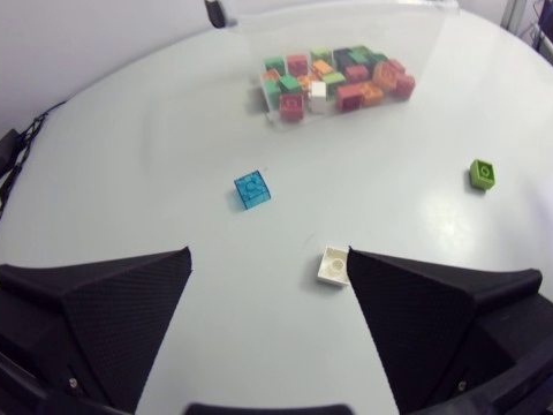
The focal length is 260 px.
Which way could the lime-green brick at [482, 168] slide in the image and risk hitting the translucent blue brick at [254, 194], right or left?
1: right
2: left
2
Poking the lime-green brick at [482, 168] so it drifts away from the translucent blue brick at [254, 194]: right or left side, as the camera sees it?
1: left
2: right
1
